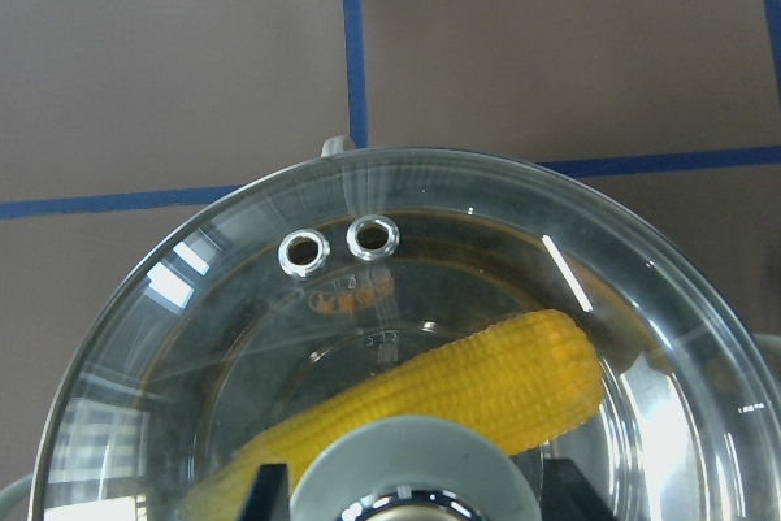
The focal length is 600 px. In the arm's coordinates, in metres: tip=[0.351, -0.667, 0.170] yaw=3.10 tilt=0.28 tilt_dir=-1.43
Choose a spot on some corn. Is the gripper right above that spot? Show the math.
Corn: pixel (519, 382)
Going straight down, the gripper lands at: (413, 488)
Offset right in the image ≈ 0.043 m
Offset up in the image ≈ 0.027 m
Image right, in the arm's axes = (cos(yaw), sin(yaw)) = (cos(3.10), sin(3.10)) = (-0.999, 0.042)
Image up, in the arm's axes = (-sin(yaw), cos(yaw)) = (-0.042, -0.999)
Move = offset right × image right + offset up × image up = 0.043 × (-0.999, 0.042) + 0.027 × (-0.042, -0.999) = (-0.044, -0.025) m
Goal = tip + move = (0.351, -0.667) + (-0.044, -0.025) = (0.307, -0.692) m
Distance to move = √((-0.044)² + (-0.025)²) = 0.051 m
Lined up (within 0.02 m)? 0.051 ≥ 0.02, so no
